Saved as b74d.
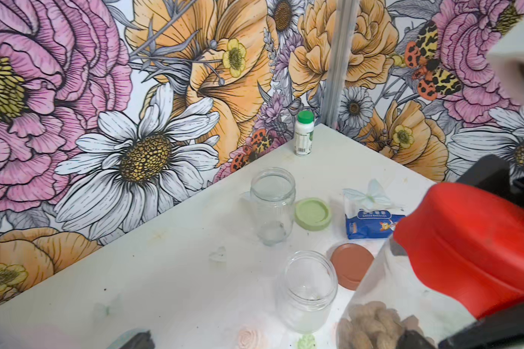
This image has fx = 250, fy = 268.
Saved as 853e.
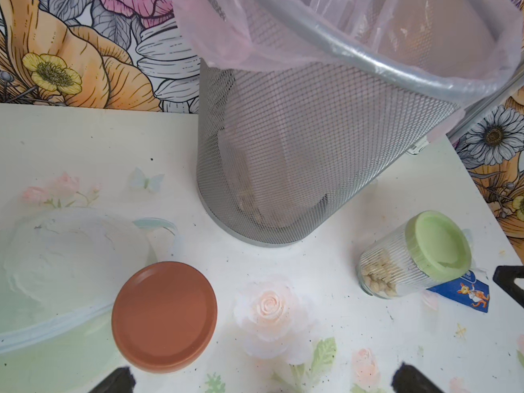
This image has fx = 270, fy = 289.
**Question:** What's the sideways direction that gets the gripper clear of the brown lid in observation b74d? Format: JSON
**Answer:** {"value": "left"}

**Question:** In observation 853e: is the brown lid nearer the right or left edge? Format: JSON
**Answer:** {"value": "left"}

